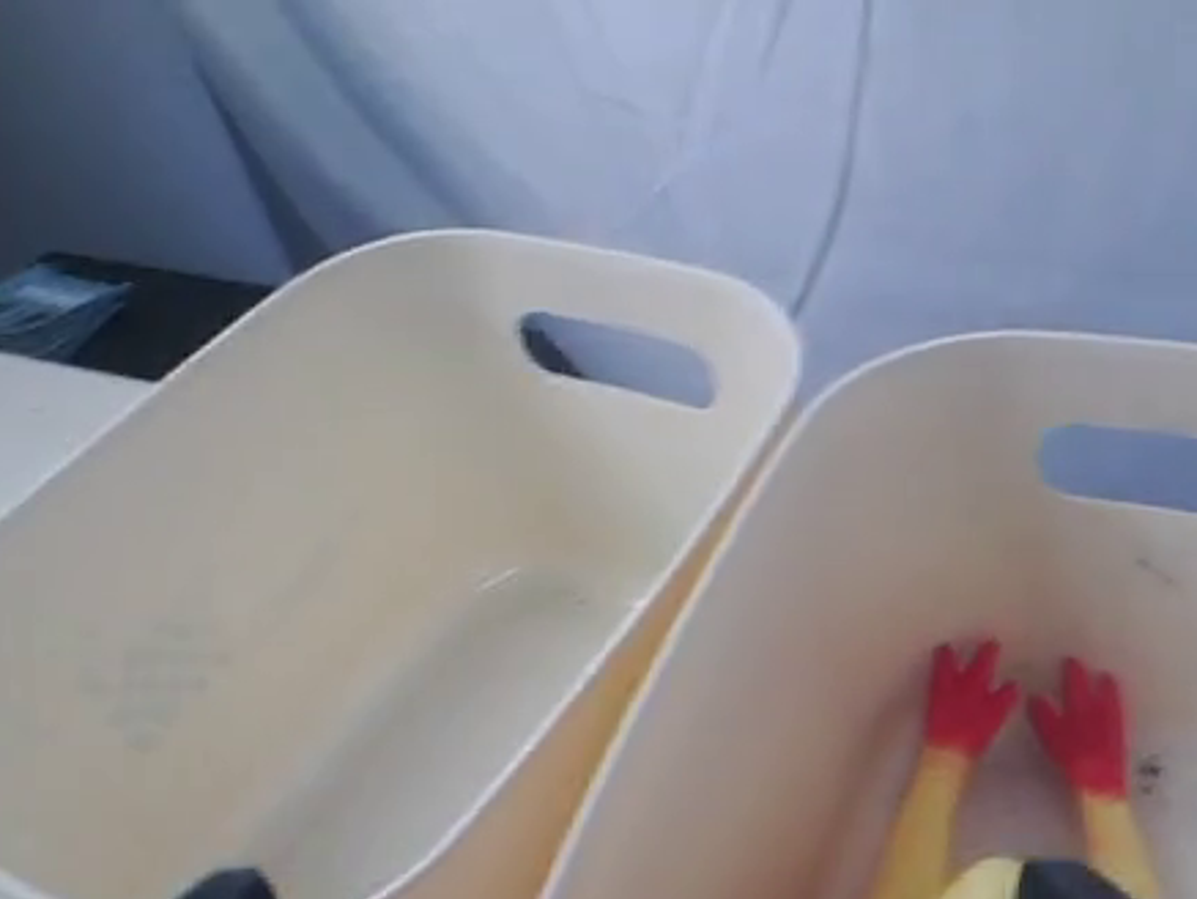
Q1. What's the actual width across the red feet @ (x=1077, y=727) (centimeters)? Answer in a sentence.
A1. I'd put it at 2.5 cm.

